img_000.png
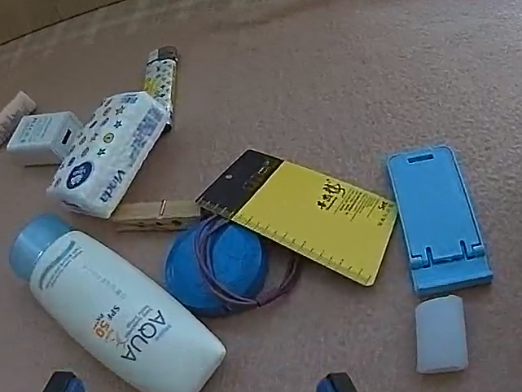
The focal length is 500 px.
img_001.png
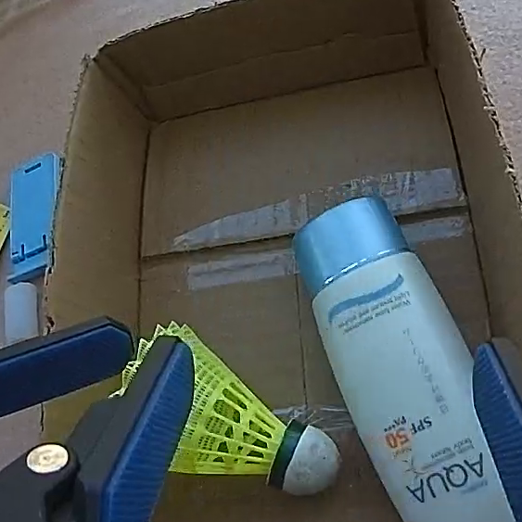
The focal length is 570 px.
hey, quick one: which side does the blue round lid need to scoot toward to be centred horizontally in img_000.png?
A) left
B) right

B)

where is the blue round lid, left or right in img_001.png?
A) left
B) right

B)

